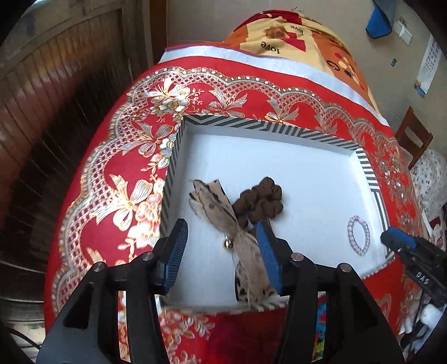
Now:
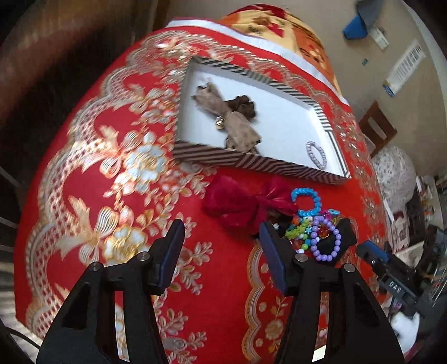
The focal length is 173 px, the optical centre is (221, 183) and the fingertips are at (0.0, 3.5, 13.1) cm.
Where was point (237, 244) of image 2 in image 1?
out of view
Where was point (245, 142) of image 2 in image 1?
[260, 283]
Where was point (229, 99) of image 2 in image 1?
[241, 190]
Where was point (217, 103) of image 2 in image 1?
[222, 217]
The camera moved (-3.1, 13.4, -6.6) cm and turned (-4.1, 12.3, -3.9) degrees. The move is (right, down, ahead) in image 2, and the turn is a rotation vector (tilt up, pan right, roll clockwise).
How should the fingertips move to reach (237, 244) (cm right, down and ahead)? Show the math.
In image 1: out of view, so can't triangulate
Depth: about 18.7 cm
Right of the camera: about 1.8 cm
Down from the camera: about 6.9 cm
Offset = (right, down, depth) - fingertips = (1.8, 6.9, 18.7) - (0.0, 3.5, 13.1) = (1.8, 3.4, 5.6) cm
Would the fingertips close on that exact spot? no
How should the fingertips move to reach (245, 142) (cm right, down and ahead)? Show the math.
In image 1: (260, 283)
Lens distortion: too large to triangulate
Depth: about 21.5 cm
Right of the camera: about 3.1 cm
Down from the camera: about -5.3 cm
Offset = (right, down, depth) - fingertips = (3.1, -5.3, 21.5) - (0.0, 3.5, 13.1) = (3.1, -8.8, 8.4) cm
Would the fingertips close on that exact spot? no
